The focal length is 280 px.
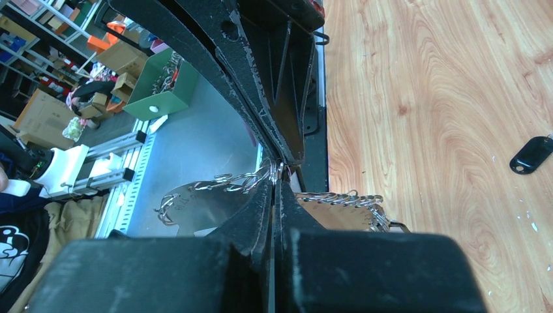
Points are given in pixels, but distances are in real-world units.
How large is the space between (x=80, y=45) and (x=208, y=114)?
432.2 centimetres

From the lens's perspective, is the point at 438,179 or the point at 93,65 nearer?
the point at 438,179

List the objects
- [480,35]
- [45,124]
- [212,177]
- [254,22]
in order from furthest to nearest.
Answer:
[45,124]
[212,177]
[480,35]
[254,22]

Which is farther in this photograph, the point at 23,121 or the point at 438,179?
the point at 23,121

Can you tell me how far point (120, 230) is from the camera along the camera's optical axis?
0.624m

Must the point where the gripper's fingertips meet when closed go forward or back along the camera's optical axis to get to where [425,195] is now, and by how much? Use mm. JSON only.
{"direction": "forward", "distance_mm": 187}

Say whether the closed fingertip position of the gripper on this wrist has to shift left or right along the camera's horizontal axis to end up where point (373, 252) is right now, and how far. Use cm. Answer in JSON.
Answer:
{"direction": "right", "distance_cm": 1.8}

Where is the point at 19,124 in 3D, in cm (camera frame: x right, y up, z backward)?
(-277.2, 32.6, -301.8)

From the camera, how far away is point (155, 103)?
700 mm

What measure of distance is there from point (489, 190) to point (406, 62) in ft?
0.735

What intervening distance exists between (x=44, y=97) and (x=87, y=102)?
68.3cm

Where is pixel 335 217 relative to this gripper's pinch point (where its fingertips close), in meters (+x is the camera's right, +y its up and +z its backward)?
(0.045, -0.022, -0.028)

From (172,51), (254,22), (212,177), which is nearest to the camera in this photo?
(254,22)

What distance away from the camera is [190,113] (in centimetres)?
68.8

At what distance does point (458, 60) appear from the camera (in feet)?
1.275

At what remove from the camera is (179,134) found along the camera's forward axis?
0.672 metres

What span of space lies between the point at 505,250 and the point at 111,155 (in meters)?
0.854

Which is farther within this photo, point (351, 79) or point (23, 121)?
point (23, 121)

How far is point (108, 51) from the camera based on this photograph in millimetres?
2688

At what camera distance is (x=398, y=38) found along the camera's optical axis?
1.513 feet

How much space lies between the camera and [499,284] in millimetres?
267

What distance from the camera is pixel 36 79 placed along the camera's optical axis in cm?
409.2

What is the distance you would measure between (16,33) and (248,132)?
5021 mm

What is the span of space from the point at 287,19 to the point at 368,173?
0.925 ft

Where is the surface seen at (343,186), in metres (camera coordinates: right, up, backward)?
(0.100, -0.045, -0.397)

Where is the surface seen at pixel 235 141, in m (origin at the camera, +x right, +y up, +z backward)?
(-0.075, 0.027, -0.555)

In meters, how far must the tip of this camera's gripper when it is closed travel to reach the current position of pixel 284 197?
0.037
